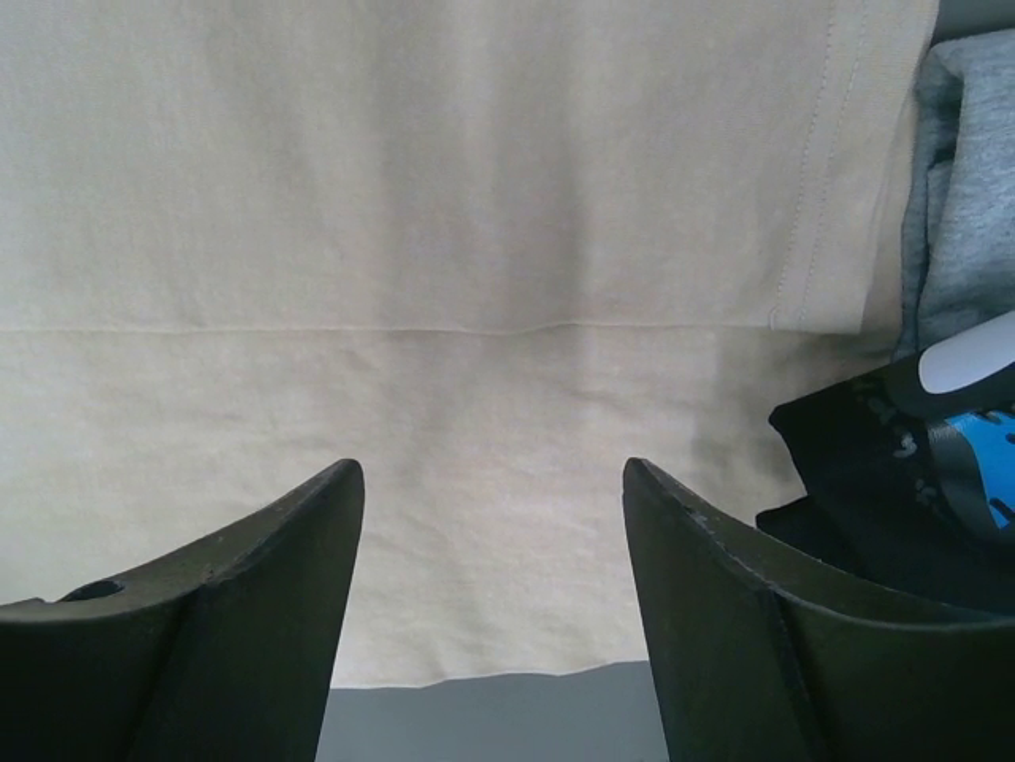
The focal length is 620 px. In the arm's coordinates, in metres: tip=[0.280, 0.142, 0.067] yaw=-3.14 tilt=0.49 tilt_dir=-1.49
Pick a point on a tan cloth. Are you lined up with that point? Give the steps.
Tan cloth: pixel (481, 250)
Where the gripper would land: (501, 384)
Error right in the picture ≈ -0.006 m
Error up in the picture ≈ 0.043 m
Picture right, in the arm's axes = (cos(yaw), sin(yaw)) = (cos(-3.14), sin(-3.14)) = (-1.000, -0.002)
Picture up, in the arm's axes = (-sin(yaw), cos(yaw)) = (0.002, -1.000)
Move = error right * picture right + error up * picture up = -0.006 * (-1.000, -0.002) + 0.043 * (0.002, -1.000) = (0.006, -0.043) m
Goal = tip + move = (0.280, 0.142) + (0.006, -0.043) = (0.286, 0.099) m
Length of the move = sqrt(0.006^2 + (-0.043)^2) = 0.043 m
Lined up (within 0.02 m)? 0.043 >= 0.02, so no
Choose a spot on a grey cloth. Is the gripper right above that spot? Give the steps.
Grey cloth: pixel (960, 215)
Where the gripper would land: (501, 384)
Error right in the picture ≈ 0.116 m
Error up in the picture ≈ 0.058 m
Picture right, in the arm's axes = (cos(yaw), sin(yaw)) = (cos(-3.14), sin(-3.14)) = (-1.000, -0.002)
Picture up, in the arm's axes = (-sin(yaw), cos(yaw)) = (0.002, -1.000)
Move = error right * picture right + error up * picture up = 0.116 * (-1.000, -0.002) + 0.058 * (0.002, -1.000) = (-0.116, -0.058) m
Goal = tip + move = (0.280, 0.142) + (-0.116, -0.058) = (0.164, 0.084) m
Length of the move = sqrt((-0.116)^2 + (-0.058)^2) = 0.130 m
Lined up (within 0.02 m)? 0.130 >= 0.02, so no
